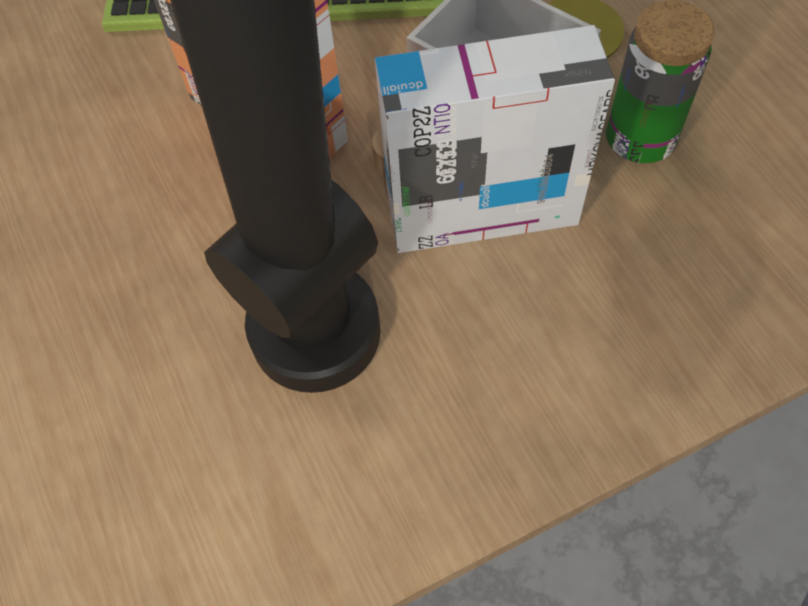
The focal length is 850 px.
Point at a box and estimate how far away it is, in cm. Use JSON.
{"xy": [491, 135], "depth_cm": 62.5}
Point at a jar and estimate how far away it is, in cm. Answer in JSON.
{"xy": [659, 80], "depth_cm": 68.5}
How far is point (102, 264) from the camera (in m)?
0.754
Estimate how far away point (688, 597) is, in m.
1.281
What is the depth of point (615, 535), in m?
1.329
